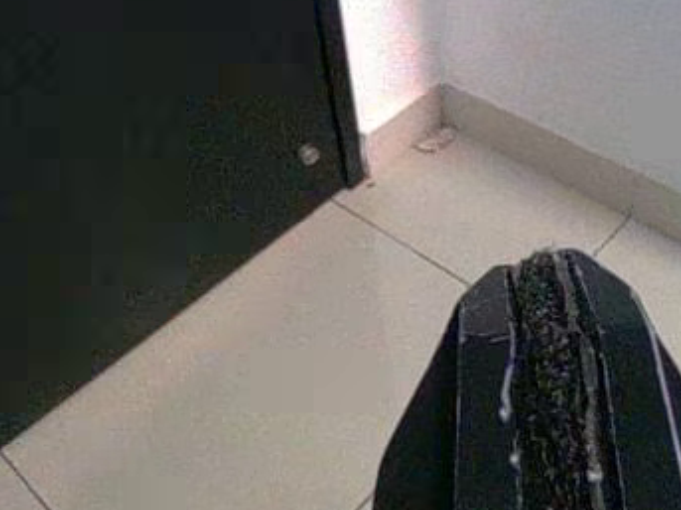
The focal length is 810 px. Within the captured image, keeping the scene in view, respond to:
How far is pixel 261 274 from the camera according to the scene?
122.9 cm

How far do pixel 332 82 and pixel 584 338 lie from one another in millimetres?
1127

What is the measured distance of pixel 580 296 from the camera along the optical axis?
0.086 meters

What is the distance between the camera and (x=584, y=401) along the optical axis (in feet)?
0.242

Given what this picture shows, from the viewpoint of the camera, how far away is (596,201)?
4.056ft

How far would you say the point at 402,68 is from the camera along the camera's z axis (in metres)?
1.280

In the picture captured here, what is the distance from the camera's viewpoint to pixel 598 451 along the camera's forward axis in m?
0.070

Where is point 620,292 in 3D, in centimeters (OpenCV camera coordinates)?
(3.1, 0.4, 8.6)

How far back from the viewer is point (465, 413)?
0.249 ft

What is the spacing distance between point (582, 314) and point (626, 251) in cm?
115.3

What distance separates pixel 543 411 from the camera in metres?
0.073

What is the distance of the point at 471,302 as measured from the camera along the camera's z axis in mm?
92

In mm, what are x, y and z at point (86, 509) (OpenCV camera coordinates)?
(-294, 297, 1024)

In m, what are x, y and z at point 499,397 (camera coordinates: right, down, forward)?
(0.015, 0.013, 0.076)

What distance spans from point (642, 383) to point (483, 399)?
0.050 ft
